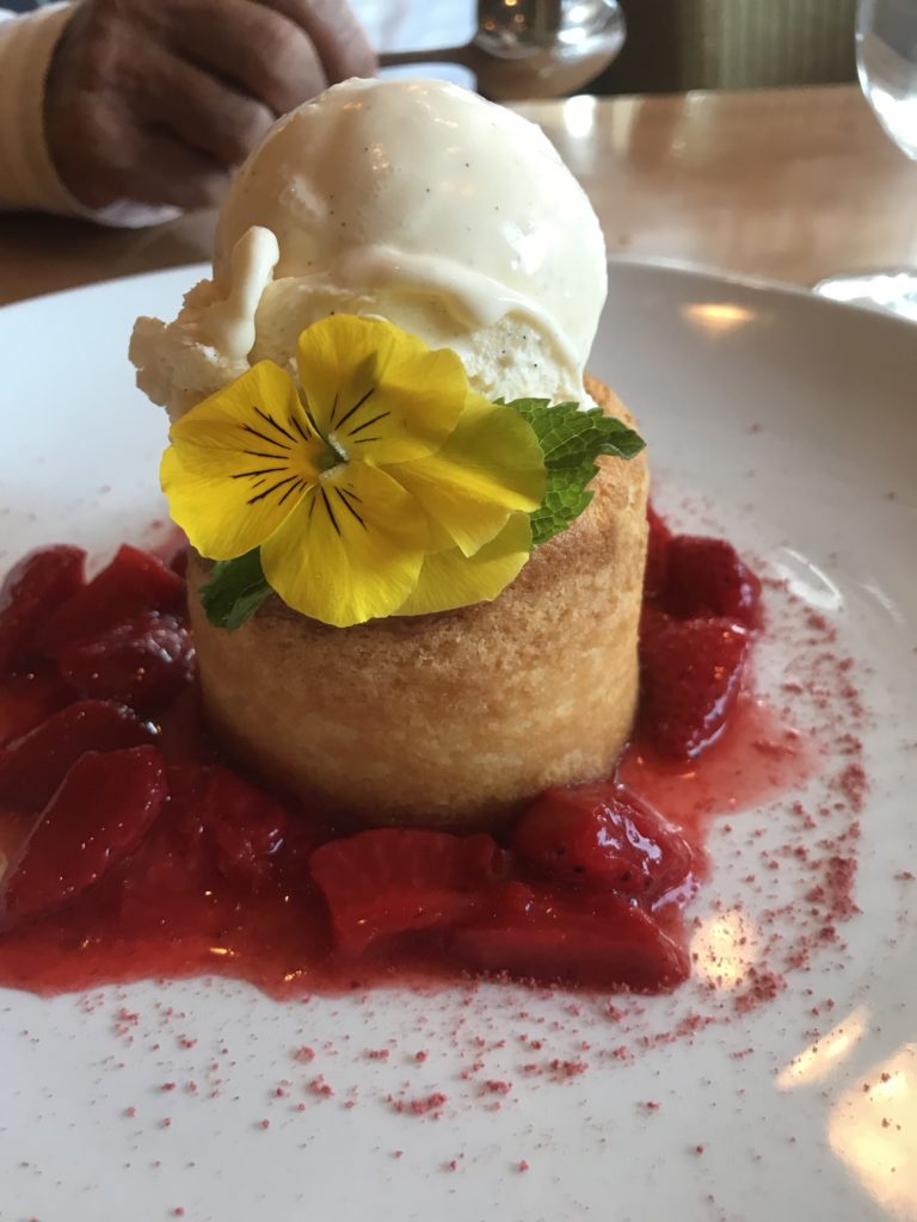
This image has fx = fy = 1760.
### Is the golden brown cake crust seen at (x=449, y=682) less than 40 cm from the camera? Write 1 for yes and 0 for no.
1

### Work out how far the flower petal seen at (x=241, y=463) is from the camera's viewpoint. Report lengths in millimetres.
231 mm, roughly.

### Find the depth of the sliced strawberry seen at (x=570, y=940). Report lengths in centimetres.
The camera is 24.9 cm from the sliced strawberry seen at (x=570, y=940).

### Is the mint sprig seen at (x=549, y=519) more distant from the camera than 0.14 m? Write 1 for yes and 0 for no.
1

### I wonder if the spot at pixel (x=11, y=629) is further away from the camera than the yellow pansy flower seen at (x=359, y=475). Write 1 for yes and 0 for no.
1

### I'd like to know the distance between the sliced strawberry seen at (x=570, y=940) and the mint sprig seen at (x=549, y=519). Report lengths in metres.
Best guess: 0.060 m.

